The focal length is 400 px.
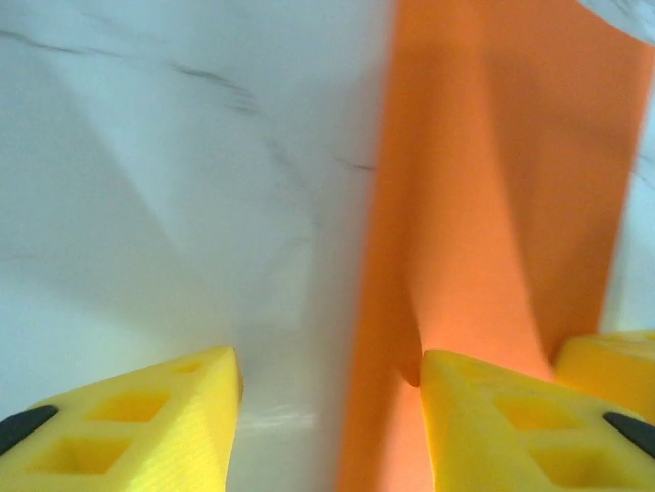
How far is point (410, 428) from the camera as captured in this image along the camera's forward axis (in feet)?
0.383

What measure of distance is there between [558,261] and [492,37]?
0.068m

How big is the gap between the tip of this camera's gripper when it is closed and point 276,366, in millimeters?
14

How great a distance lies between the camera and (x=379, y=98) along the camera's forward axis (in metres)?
0.096

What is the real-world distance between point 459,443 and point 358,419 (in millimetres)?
46

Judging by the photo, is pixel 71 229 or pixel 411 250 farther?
pixel 411 250

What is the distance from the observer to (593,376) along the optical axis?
11.7 centimetres

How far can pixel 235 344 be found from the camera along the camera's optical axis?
0.096 meters

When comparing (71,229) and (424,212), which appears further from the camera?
(424,212)

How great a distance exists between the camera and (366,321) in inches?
4.17

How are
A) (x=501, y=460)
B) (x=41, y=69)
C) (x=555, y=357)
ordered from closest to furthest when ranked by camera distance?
(x=501, y=460), (x=41, y=69), (x=555, y=357)

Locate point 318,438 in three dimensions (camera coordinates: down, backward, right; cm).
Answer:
(5.2, -10.8, -0.2)

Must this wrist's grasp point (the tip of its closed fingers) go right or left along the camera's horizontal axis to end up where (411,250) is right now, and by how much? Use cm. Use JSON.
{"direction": "right", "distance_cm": 2.2}

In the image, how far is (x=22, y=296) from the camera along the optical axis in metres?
0.081

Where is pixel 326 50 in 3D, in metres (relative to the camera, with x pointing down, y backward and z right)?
(-0.044, -0.091, 0.000)

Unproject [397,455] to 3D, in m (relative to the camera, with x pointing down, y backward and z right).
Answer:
(0.062, -0.117, 0.021)

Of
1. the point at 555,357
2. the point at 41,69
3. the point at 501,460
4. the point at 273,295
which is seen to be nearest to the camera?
the point at 501,460

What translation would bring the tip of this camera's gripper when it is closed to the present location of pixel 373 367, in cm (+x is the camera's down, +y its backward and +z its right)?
(0.4, -1.4, 1.2)

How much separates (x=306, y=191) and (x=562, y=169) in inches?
3.07

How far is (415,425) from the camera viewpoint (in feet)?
0.384

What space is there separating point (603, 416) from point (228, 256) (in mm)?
76

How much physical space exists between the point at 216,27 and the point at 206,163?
0.092 feet

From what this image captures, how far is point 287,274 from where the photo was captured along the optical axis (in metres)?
0.097

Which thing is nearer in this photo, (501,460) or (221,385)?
(501,460)

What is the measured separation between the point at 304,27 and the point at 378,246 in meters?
0.054

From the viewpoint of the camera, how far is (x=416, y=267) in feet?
0.353

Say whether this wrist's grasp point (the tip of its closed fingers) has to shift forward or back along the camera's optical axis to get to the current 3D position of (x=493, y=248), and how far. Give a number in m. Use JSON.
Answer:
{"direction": "forward", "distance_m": 0.019}
